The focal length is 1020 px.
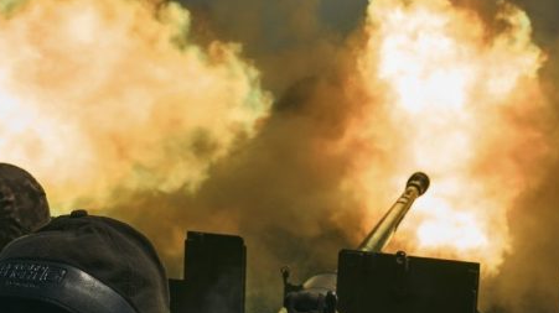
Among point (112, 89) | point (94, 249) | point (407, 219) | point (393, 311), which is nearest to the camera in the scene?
point (94, 249)

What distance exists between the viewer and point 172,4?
57.2ft

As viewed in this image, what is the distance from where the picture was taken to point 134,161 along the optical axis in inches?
728

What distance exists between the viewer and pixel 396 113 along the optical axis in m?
17.4

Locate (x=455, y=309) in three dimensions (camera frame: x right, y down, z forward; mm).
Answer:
(1214, 1061, 7019)

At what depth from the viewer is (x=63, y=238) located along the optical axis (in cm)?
208

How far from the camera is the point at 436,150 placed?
17178 mm

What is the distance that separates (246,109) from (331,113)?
1884 mm

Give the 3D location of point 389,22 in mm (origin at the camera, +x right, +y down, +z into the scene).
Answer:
(1749, -2122, 16396)

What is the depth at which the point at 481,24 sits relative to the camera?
16689 mm

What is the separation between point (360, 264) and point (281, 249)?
14.4 m

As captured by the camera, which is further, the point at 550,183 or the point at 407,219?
the point at 550,183

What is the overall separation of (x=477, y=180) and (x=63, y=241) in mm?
15437

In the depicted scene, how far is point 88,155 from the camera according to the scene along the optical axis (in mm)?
16762

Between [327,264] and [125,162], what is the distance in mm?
5107

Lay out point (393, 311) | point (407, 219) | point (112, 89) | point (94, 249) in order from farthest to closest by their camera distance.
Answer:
point (112, 89)
point (407, 219)
point (393, 311)
point (94, 249)

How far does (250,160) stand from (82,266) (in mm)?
20583

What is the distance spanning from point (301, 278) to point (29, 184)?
15.4 m

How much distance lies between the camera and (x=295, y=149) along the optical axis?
22261 mm

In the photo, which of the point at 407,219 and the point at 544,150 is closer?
the point at 407,219

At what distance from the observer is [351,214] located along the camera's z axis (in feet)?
67.9

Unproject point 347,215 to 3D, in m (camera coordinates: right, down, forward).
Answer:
(1.39, 1.22, 20.83)

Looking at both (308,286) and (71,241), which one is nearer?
(71,241)
